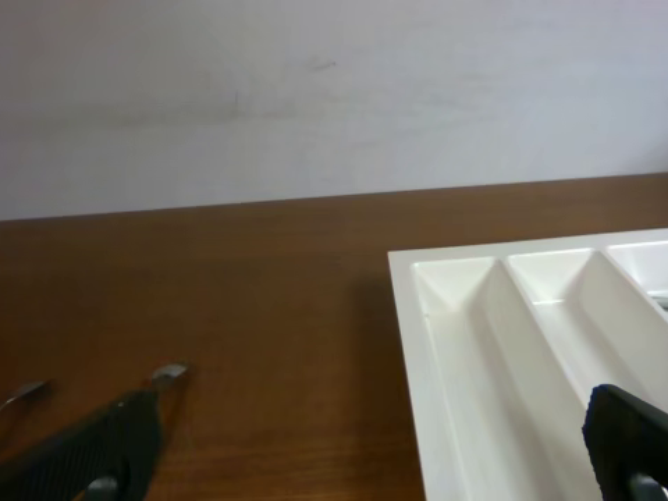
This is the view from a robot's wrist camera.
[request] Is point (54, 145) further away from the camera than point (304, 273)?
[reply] yes
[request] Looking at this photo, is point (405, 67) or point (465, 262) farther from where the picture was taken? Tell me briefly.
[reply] Point (405, 67).
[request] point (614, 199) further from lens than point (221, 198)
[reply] no
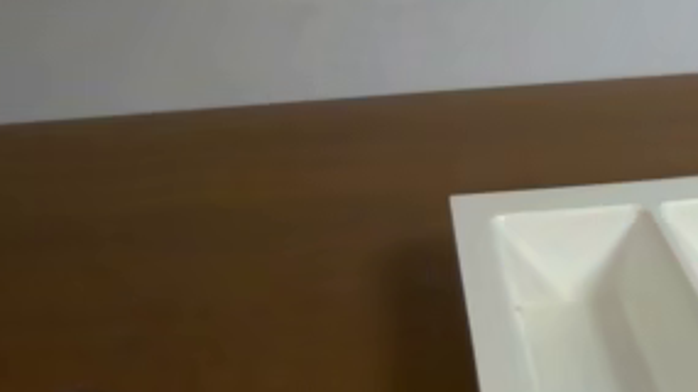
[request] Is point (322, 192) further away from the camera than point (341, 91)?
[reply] no
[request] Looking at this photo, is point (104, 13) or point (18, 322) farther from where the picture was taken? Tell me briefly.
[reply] Point (104, 13).
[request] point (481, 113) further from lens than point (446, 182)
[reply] yes
